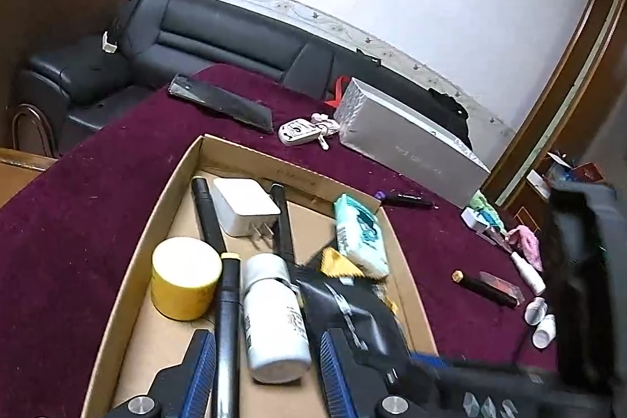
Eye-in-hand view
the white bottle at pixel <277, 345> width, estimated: 31 mm
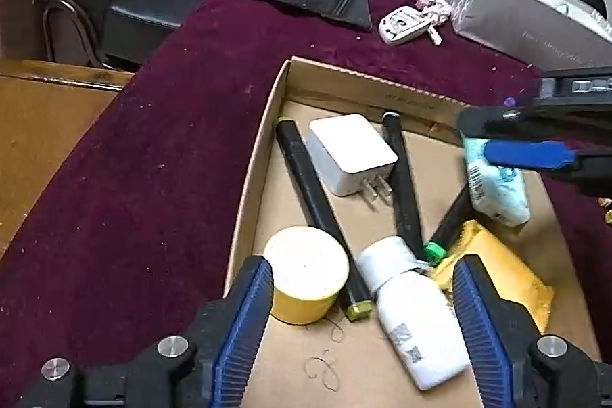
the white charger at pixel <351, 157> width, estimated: 47 mm
